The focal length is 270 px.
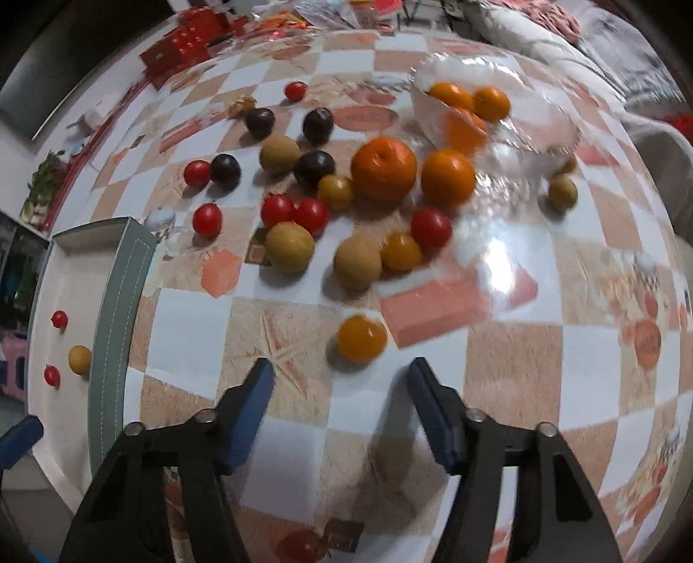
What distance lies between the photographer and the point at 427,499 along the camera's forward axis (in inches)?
4.01

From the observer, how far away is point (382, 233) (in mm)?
148

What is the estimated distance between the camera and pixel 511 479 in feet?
0.315

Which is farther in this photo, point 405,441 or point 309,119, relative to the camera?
point 309,119

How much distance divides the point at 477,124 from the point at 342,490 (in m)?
0.225

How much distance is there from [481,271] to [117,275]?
233 millimetres

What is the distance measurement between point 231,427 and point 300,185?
0.142 metres

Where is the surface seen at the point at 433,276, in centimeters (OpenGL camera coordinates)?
(5.0, 1.0, -13.6)

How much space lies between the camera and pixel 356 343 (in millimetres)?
115

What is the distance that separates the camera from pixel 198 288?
155 millimetres

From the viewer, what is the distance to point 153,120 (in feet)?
0.824

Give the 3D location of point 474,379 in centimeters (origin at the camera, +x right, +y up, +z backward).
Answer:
(6.8, -4.2, -11.7)

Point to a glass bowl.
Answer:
(537,130)

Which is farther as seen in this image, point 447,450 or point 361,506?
point 361,506

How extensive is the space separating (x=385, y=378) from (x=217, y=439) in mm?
84

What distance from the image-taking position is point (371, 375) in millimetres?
126

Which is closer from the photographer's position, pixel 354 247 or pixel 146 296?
pixel 354 247

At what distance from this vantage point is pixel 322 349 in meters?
0.133

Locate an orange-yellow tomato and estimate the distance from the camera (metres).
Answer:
(362, 338), 0.114 metres
